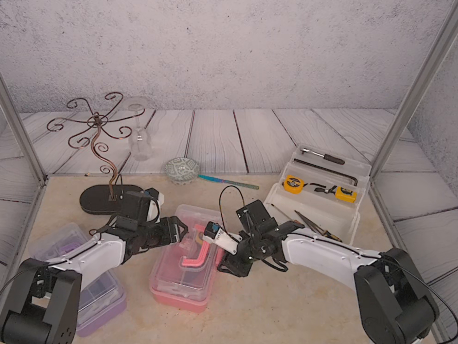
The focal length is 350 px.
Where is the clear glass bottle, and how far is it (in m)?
(140, 143), 1.064 m
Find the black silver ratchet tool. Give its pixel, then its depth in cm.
(303, 150), 114.0 cm
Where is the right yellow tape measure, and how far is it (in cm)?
(351, 198), 103.5 cm
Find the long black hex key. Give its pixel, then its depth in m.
(355, 180), 1.060 m
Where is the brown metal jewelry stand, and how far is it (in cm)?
(110, 197), 114.4 cm
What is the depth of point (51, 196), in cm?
120.2
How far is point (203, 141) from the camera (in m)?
1.167
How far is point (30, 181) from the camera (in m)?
1.219
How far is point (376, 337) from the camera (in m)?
0.521
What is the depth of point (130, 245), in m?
0.692
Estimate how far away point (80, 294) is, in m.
0.514
